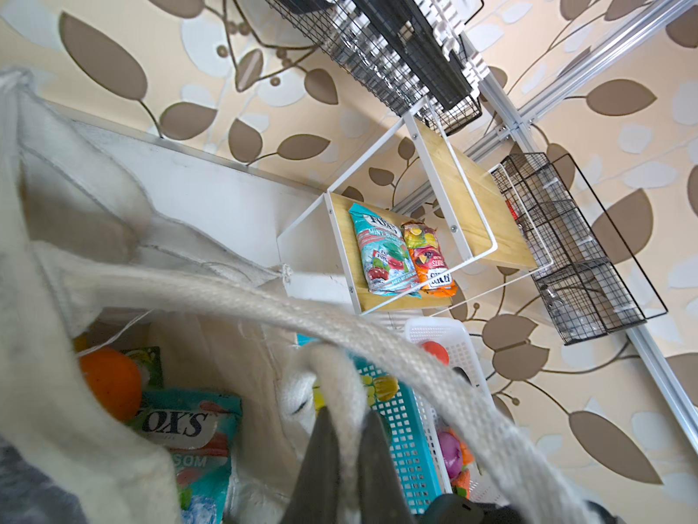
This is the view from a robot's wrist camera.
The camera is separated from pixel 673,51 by 55.9 cm.
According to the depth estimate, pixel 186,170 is 51.5 cm from the camera.
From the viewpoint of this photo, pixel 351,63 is 32.7 cm away.
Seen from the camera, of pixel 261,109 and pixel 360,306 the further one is pixel 261,109.
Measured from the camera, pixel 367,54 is 32.4 cm away.
